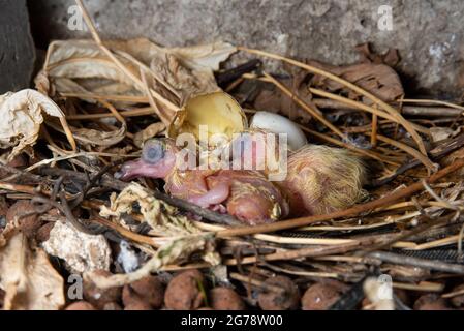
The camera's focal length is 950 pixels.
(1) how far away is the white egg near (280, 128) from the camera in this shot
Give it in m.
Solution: That's 0.524 m.
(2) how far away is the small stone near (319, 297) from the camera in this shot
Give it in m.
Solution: That's 0.413 m.
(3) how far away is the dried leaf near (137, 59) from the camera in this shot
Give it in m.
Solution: That's 0.591 m.
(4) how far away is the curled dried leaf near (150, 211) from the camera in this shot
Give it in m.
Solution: That's 0.436 m.
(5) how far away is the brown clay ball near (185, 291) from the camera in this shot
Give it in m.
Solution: That's 0.410 m.
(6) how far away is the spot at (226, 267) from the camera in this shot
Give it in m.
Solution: That's 0.432 m.
